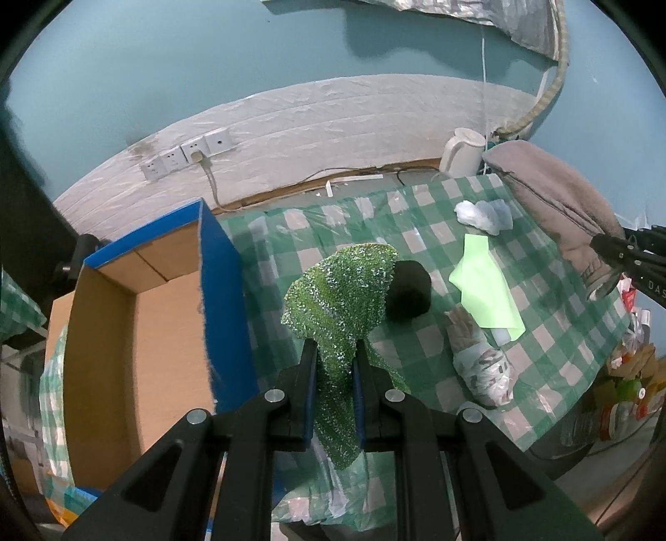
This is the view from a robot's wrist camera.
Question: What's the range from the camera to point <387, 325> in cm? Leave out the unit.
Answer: 28.3

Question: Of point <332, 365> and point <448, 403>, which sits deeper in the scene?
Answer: point <448, 403>

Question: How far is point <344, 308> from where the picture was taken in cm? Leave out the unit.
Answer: 10.6

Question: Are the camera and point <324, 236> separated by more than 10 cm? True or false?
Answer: True.

